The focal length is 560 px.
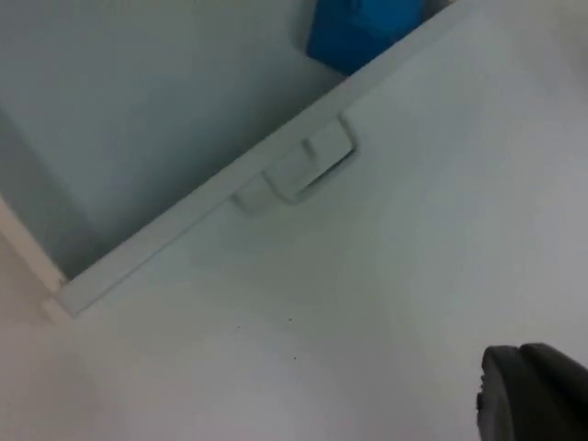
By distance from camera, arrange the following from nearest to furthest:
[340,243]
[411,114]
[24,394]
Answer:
[24,394] < [340,243] < [411,114]

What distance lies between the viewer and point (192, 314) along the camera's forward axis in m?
0.31

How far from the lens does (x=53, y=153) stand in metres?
0.31

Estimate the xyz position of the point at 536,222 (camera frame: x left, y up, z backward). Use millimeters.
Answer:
(-181, 6, -432)

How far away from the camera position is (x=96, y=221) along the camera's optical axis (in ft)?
1.01

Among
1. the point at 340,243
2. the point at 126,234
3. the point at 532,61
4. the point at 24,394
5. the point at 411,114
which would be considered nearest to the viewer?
the point at 24,394

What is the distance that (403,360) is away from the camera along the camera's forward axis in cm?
35.6

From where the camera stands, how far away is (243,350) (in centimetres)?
31.9

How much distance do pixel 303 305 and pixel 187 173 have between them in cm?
10.5

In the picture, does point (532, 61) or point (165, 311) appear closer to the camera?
point (165, 311)

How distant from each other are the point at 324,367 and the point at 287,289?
5.1 cm

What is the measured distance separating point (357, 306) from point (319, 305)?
0.087ft

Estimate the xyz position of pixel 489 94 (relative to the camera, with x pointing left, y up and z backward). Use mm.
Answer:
(-152, 109, -451)

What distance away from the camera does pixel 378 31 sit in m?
0.35

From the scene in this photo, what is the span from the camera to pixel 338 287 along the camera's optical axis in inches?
13.89

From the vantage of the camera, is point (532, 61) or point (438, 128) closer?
point (438, 128)

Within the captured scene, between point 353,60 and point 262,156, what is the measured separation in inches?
5.46

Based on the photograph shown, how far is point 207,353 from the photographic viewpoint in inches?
12.22

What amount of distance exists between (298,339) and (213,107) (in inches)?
6.01

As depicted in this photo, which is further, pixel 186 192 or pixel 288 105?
pixel 288 105

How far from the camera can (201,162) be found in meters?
0.34

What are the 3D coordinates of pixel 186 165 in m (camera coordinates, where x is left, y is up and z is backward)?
(0.067, 0.039, -0.336)

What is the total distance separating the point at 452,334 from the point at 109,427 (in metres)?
0.22
